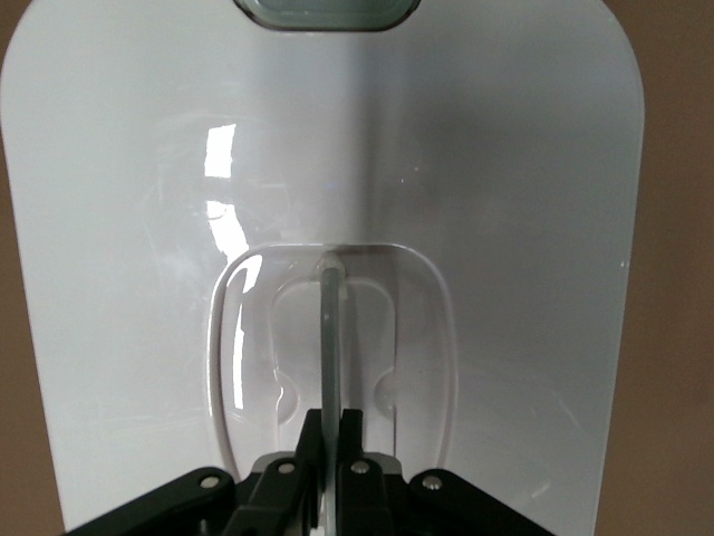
How far back from the lens is pixel column 23, row 332?
Answer:
6.6 in
Please report the distance between the lens and pixel column 141, row 424.
Answer:
6.9 in
Does pixel column 634, row 390 fall at a range of less than 4 in from the camera? Yes or no?
Answer:
no
Compare pixel column 279, row 461 with pixel column 347, row 37: which one is closer to the camera?
Answer:
pixel column 279, row 461
Distance, pixel column 469, row 313 to pixel column 611, row 313?
Answer:
2.4 in
